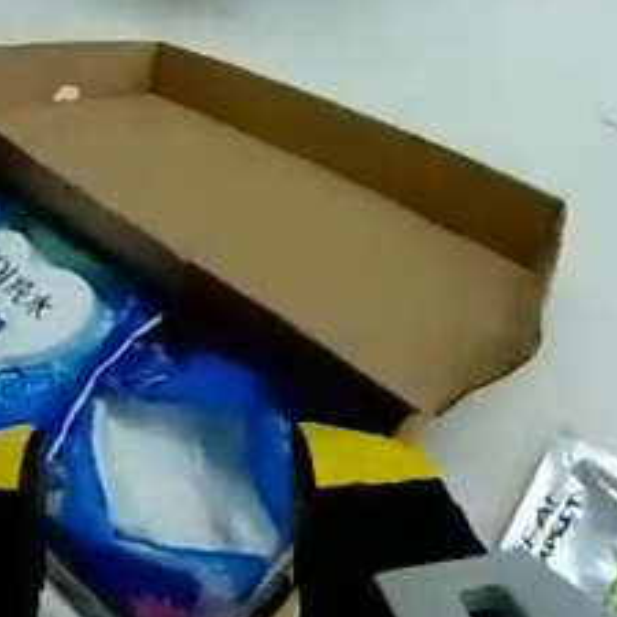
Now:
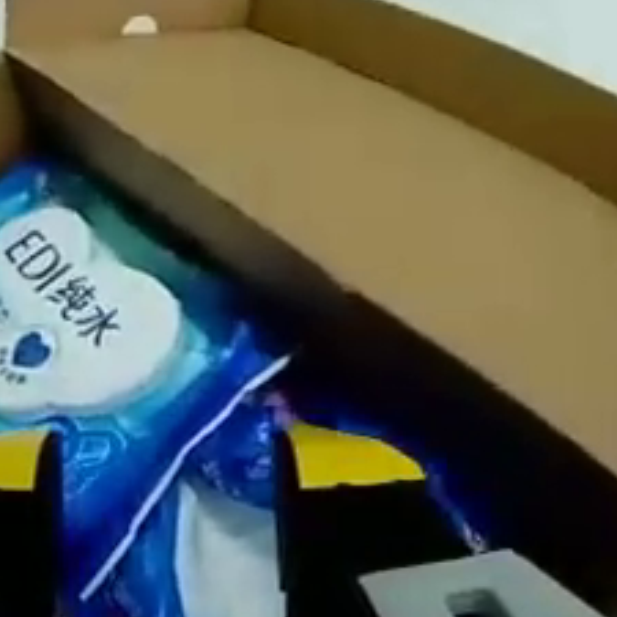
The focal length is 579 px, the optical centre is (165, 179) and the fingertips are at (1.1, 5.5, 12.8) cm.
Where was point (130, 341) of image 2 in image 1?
[60, 315]
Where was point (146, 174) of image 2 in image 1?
[70, 204]
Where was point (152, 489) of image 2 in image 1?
[75, 403]
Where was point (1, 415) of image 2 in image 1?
out of view
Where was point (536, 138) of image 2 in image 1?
[367, 174]
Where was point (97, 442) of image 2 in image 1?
[39, 380]
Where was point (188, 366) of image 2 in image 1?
[100, 329]
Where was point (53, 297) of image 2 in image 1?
[6, 290]
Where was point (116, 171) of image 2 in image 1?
[48, 202]
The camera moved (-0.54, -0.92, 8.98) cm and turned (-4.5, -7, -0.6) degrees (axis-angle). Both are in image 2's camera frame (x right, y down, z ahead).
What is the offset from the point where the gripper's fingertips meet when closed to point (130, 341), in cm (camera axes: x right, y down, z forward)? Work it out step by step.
In image 1: (60, 315)
Lens distortion: small
Without the rotation = (60, 315) rotated by (4.5, 7, 0.6) degrees = (132, 265)
Parallax in y = 265 − 341 = -76 px
Pixels from centre = 265 − 179 = 86 px
Depth = (focal length × move down − pixels from centre × move ahead) ÷ parallax = (579 × (-0.92) − 86 × 8.98) ÷ (-76) = (-532.68 − 772.28) ÷ (-76) = -1304.96 ÷ (-76) = 17.2 cm
Right of the camera = (x − centre x) × depth ÷ focal length = (130 − 165) × 17.2 ÷ 579 = -1.0 cm
Down from the camera = (y − centre y) × depth ÷ focal length = (341 − 179) × 17.2 ÷ 579 = 4.8 cm
Offset = (right, down, depth) − fingertips = (-1.0, 4.8, 17.2) − (1.1, 5.5, 12.8) = (-2.1, -0.7, 4.4) cm
If I closed now, would that point be between the fingertips? no
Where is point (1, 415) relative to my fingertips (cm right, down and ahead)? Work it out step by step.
In image 1: out of view, so can't triangulate
Depth by eye ≈ 17.3 cm
Right of the camera ≈ -5.4 cm
Down from the camera ≈ 7.7 cm
Offset = (right, down, depth) − fingertips = (-5.4, 7.7, 17.3) − (1.1, 5.5, 12.8) = (-6.5, 2.2, 4.5) cm
If I closed now, would that point be between the fingertips? no
